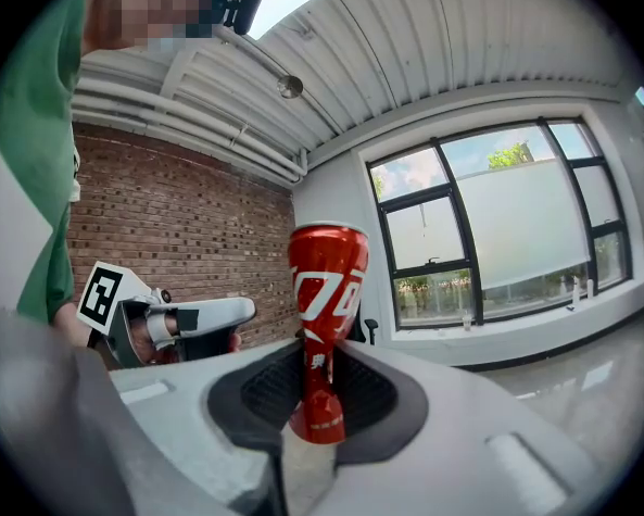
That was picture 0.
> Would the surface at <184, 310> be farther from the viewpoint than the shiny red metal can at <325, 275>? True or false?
True
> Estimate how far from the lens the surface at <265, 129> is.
1.57 metres
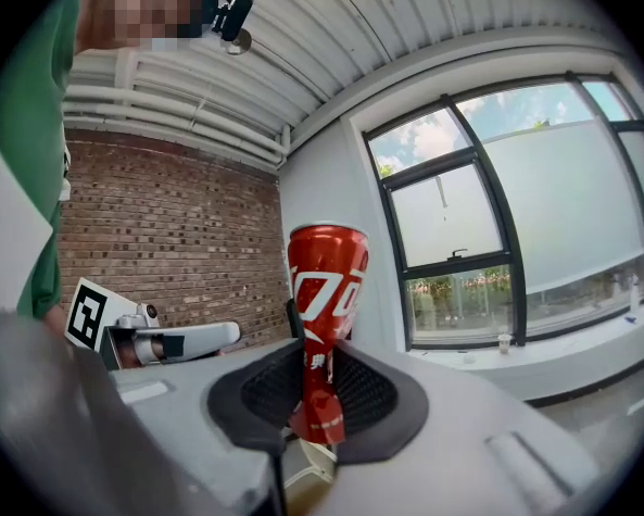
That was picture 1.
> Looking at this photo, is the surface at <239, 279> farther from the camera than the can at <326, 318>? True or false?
True
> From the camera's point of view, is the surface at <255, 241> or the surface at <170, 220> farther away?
The surface at <255, 241>
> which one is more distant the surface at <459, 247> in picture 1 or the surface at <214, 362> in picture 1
The surface at <459, 247> in picture 1
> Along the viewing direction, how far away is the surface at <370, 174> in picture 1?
1.32 metres
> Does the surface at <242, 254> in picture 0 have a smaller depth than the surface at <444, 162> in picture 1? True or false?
False
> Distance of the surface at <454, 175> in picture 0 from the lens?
1.42 metres
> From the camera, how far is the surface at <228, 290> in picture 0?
1.38 metres
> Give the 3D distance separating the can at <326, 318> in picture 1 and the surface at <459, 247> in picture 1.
1.42 metres
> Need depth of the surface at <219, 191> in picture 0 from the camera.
1.44 metres
